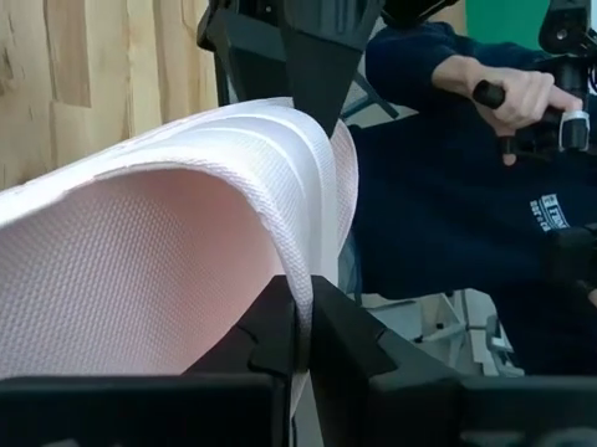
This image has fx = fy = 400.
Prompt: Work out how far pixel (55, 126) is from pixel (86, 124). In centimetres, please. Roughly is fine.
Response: 3

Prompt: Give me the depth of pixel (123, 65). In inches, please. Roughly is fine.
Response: 19

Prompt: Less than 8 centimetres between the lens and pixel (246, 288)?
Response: no

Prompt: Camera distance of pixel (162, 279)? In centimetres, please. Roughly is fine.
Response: 13

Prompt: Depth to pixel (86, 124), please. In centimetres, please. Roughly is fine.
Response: 44

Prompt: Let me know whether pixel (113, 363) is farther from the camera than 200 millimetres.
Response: no

